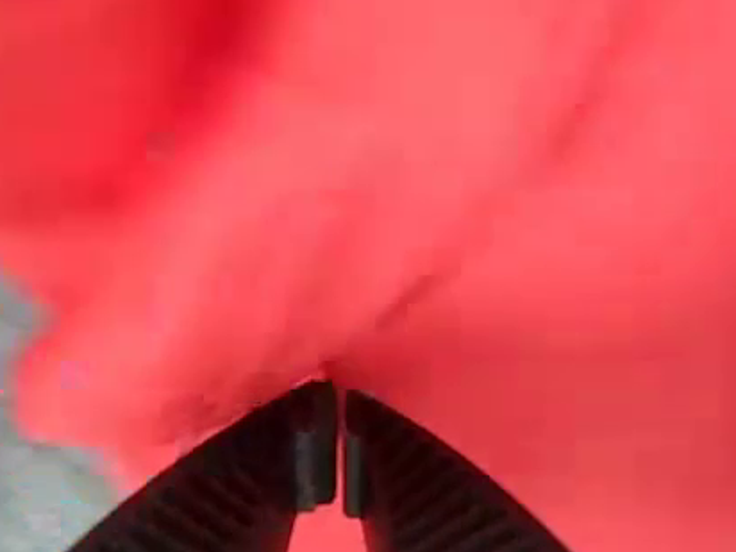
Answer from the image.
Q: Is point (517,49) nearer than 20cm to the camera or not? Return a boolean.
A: true
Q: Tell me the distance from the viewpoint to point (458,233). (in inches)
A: 5.1in
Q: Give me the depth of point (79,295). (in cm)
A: 13.6cm
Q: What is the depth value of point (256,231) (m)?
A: 0.127m
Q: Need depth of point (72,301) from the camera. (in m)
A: 0.137m
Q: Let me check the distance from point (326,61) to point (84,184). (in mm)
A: 46mm
